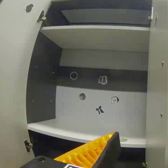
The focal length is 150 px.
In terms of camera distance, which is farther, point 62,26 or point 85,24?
point 85,24

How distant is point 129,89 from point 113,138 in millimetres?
625

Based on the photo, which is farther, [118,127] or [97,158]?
[118,127]

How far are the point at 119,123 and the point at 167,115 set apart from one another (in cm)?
59.2

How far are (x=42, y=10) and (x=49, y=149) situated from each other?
0.730 metres

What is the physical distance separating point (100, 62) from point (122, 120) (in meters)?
0.363

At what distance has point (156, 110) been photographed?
0.805 feet

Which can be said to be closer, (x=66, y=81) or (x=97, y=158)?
(x=97, y=158)

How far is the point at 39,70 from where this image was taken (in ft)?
2.232

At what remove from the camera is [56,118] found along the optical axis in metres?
0.832

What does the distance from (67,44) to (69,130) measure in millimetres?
482

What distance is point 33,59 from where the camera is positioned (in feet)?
2.026

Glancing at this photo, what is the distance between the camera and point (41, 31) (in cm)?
61.9

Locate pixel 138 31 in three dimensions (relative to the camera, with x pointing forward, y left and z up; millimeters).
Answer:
(491, -192, 229)

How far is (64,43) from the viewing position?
766mm

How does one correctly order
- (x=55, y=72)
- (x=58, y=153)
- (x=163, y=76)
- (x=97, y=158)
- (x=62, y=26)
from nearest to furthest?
(x=97, y=158), (x=163, y=76), (x=62, y=26), (x=58, y=153), (x=55, y=72)

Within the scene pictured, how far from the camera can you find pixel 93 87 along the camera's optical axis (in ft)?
2.563

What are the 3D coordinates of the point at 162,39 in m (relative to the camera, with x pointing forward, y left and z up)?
(0.222, -0.134, 0.092)

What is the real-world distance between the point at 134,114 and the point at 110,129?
165mm

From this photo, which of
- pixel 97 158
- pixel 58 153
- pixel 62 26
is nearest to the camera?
pixel 97 158

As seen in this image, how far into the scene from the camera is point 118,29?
0.519m

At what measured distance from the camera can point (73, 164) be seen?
98 millimetres

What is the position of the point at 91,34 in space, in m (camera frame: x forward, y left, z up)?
(0.615, -0.021, 0.237)
